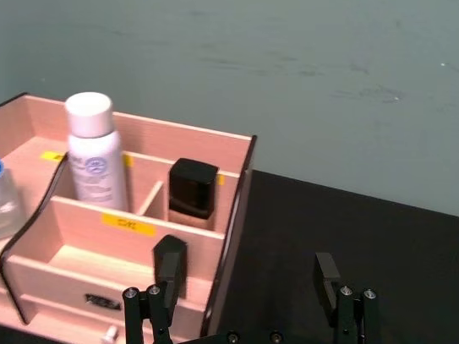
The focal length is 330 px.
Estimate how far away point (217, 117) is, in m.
0.525
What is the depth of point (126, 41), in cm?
49.3
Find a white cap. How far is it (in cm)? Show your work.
Location: (90, 116)
Endpoints: (89, 92), (89, 137)
Apparent size = 137 − 92 = 45 px
Actual size ≈ 3.8 cm
Distance from the camera = focal length × actual size ÷ apparent size = 330 × 3.8 ÷ 45 = 27.9 cm
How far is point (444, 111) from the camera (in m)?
0.435
